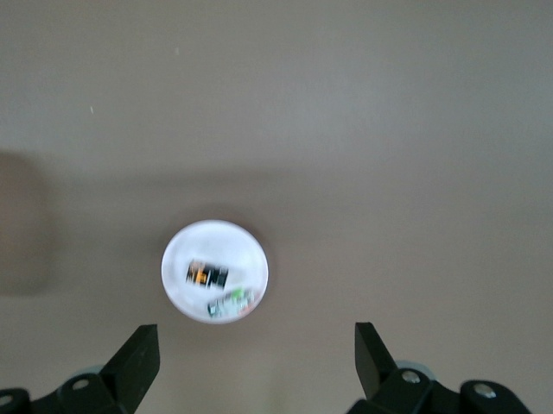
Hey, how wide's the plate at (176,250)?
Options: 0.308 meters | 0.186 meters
0.186 meters
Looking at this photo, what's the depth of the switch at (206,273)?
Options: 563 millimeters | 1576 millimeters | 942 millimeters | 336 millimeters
563 millimeters
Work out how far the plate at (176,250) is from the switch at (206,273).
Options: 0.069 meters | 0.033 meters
0.069 meters
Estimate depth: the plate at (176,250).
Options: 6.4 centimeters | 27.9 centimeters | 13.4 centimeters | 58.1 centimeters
58.1 centimeters
